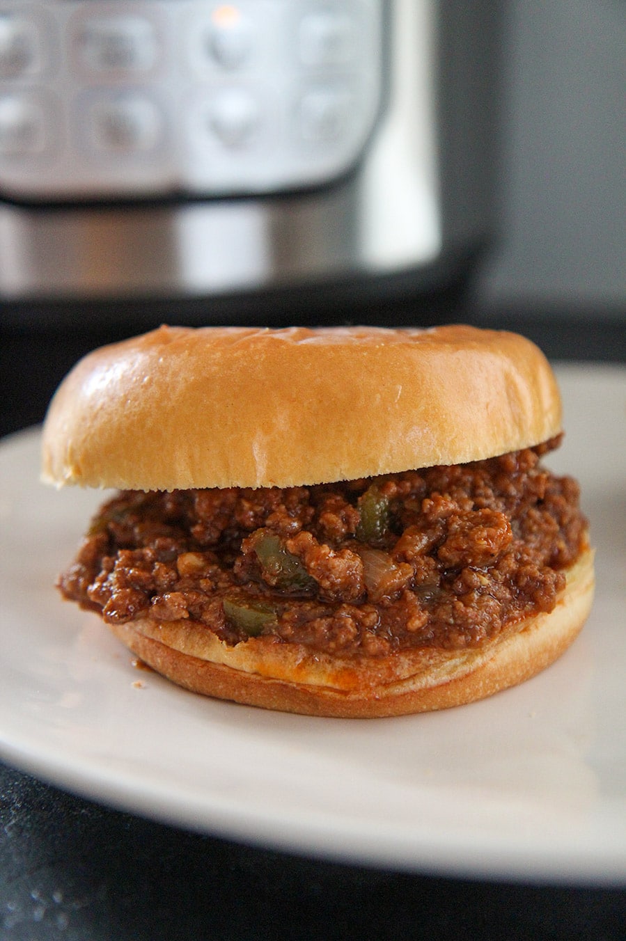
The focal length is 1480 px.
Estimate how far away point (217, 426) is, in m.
0.29
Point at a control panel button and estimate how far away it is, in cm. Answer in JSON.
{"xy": [117, 44], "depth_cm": 41.0}
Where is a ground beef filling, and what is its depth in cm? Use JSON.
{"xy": [342, 556], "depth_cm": 29.8}
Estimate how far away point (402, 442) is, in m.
0.29
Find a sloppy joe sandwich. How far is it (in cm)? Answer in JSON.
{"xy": [325, 514], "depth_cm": 30.5}
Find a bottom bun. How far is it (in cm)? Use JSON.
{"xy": [361, 678], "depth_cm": 29.2}
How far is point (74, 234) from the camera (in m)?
0.43
